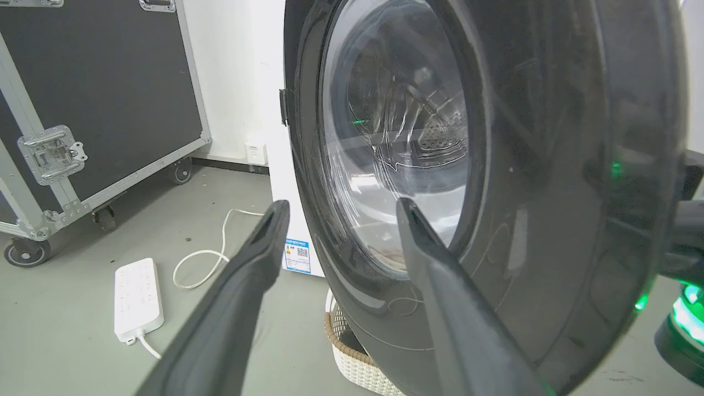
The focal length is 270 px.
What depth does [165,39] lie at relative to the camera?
927mm

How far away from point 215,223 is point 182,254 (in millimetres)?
158

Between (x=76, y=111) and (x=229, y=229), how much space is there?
1.726 ft

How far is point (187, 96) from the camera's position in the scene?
106.5 centimetres

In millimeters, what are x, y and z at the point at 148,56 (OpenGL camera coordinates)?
(-679, 459, -871)

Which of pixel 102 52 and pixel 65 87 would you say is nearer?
pixel 65 87

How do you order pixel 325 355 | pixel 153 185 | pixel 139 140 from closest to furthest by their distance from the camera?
pixel 325 355 < pixel 139 140 < pixel 153 185

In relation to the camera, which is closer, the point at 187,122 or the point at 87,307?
the point at 87,307

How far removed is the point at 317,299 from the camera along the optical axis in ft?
2.19

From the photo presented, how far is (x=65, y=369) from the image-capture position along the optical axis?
0.51 metres

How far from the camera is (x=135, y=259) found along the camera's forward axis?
786 millimetres

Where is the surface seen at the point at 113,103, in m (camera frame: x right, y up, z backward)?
(-0.718, 0.272, -0.784)

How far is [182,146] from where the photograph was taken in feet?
3.56

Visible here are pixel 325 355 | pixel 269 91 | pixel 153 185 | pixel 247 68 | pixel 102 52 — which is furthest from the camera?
pixel 153 185

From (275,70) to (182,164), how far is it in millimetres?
938

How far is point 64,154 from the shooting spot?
2.182ft

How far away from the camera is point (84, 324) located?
59.9cm

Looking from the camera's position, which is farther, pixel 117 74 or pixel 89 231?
pixel 89 231

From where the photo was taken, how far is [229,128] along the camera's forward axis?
1.19 m

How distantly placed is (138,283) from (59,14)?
27.82 inches

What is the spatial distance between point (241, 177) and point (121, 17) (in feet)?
2.24

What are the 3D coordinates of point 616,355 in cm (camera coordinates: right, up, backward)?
(58.0, -35.6, -54.5)

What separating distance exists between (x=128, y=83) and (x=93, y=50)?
12.7cm
